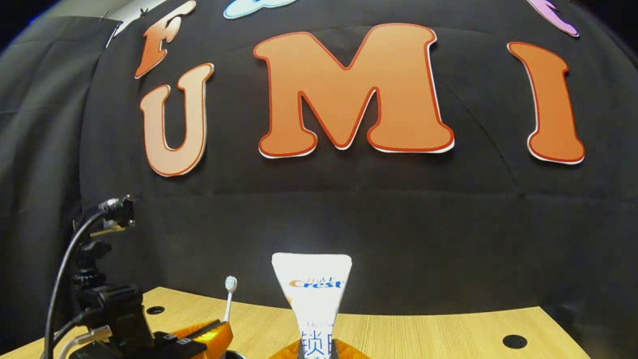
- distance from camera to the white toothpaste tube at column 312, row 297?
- Depth: 135 mm.
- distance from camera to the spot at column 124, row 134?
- Depth: 637 mm.
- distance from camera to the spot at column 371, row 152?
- Depth: 440 mm.
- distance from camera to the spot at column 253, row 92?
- Depth: 496 mm.
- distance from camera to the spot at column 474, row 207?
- Depth: 394 mm.
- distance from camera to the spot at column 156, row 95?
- Depth: 590 mm.
